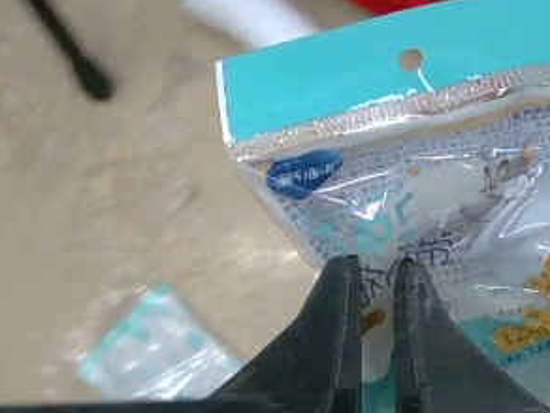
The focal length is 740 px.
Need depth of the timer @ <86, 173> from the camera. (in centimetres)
No timer in view
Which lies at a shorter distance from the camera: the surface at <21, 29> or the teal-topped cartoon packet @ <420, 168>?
teal-topped cartoon packet @ <420, 168>
